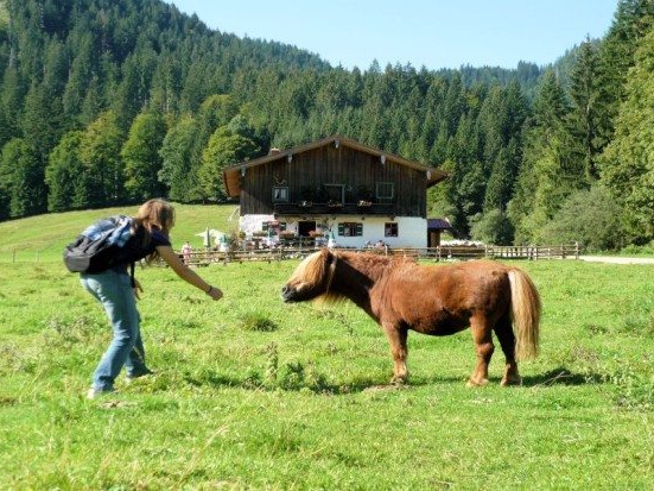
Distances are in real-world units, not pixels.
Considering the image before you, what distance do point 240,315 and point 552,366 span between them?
7.32 m

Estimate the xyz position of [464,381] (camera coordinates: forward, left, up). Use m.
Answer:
(9.08, -1.76, -1.73)

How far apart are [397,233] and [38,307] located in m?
35.0

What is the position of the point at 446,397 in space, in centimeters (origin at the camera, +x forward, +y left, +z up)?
(790, -134, -169)

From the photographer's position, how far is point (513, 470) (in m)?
5.36

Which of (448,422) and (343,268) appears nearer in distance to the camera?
(448,422)

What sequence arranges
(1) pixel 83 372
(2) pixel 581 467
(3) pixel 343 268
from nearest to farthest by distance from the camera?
(2) pixel 581 467
(1) pixel 83 372
(3) pixel 343 268

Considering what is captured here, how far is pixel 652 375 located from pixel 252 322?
8098 millimetres

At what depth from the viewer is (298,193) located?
49849mm

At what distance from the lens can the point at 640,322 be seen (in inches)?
524

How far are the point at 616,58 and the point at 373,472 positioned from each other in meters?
69.1

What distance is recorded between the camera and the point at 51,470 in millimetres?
3884

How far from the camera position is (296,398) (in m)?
7.47

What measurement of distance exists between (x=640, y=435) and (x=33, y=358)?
710 cm

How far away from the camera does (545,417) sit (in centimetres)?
696

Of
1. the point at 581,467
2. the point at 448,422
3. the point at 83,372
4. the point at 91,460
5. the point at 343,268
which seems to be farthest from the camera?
the point at 343,268

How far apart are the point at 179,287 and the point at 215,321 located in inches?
385

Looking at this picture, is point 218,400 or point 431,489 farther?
point 218,400

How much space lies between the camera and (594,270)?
1125 inches

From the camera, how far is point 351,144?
50160 millimetres

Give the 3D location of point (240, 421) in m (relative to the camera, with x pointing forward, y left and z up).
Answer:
(5.81, 0.71, -1.45)

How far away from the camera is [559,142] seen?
71384 millimetres
